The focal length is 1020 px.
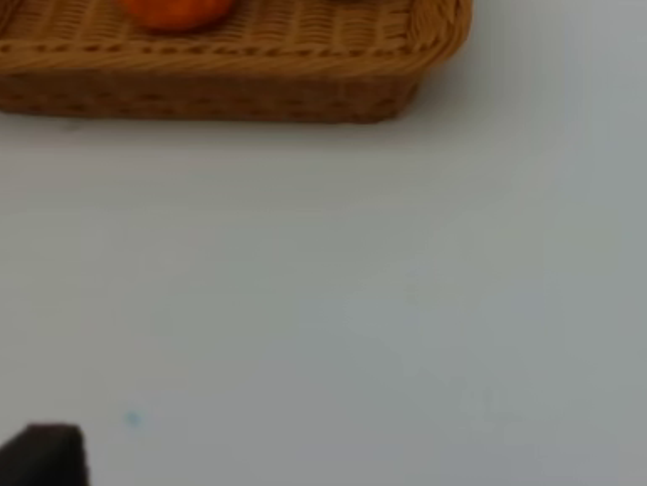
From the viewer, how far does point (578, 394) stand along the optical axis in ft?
1.508

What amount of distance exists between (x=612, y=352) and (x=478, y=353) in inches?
2.49

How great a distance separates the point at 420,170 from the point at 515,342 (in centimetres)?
12.6

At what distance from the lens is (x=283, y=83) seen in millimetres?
557

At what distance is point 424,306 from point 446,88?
170 mm

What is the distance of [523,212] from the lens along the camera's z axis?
53.9cm

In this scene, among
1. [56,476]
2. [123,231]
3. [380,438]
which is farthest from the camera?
[123,231]

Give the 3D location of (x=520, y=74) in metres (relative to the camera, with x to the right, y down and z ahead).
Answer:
(0.120, -0.103, 0.617)

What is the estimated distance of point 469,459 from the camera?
44.0 cm

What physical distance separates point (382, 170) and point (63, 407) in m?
0.208

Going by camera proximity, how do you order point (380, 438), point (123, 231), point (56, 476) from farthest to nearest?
point (123, 231) > point (380, 438) > point (56, 476)

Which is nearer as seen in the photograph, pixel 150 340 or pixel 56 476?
pixel 56 476

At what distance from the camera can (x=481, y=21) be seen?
65.5 cm

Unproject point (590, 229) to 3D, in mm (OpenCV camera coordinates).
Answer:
(140, -7, 528)

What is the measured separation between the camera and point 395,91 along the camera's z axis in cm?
56.7

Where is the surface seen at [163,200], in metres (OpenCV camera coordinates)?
(-0.085, -0.023, 0.557)

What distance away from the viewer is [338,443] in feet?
1.472

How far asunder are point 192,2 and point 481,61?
0.589 ft

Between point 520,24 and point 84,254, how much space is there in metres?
0.311

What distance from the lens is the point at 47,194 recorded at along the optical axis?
563mm

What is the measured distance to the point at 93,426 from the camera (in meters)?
0.463

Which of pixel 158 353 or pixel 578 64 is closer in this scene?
pixel 158 353
